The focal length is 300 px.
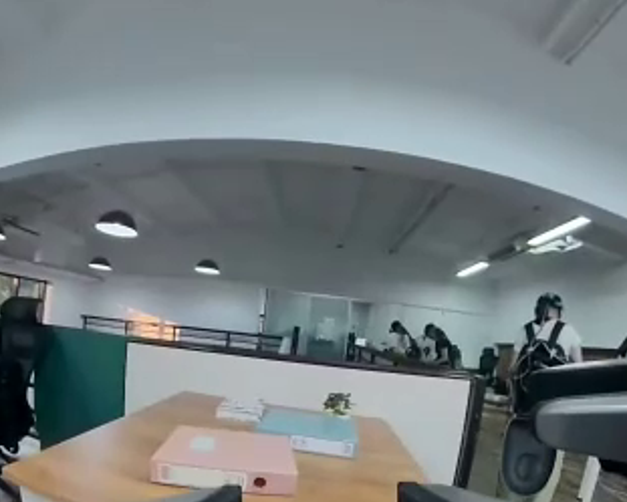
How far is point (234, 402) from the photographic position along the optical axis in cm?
113.1

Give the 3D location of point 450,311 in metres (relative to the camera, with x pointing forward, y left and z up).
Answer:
(6.153, -2.972, -1.204)

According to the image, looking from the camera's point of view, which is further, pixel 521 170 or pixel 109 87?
pixel 109 87

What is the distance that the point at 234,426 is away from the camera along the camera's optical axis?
0.93 metres

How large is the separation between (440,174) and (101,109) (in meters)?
2.27

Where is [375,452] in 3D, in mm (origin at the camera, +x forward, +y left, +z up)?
(823, -208, -642)

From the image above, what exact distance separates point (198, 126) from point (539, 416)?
203.6 centimetres

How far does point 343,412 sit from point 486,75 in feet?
7.53

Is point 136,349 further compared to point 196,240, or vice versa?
point 196,240

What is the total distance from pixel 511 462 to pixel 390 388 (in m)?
0.88

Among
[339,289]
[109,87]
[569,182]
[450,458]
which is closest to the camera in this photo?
[450,458]

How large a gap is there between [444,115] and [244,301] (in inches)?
219.60

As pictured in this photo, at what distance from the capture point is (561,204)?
173.5 centimetres

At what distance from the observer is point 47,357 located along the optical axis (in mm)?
1401

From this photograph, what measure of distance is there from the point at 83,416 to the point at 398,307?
5869 millimetres

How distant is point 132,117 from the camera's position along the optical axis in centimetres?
185.3

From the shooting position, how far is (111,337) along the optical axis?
1.42 m

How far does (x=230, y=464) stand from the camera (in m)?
0.52

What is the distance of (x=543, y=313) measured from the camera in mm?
1635

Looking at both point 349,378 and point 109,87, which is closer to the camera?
point 349,378

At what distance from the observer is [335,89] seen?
1847 mm

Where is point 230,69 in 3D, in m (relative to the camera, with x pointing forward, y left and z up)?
(1.929, 0.523, 1.204)

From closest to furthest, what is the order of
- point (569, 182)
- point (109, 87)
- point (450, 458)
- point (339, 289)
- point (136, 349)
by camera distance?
1. point (450, 458)
2. point (136, 349)
3. point (569, 182)
4. point (109, 87)
5. point (339, 289)
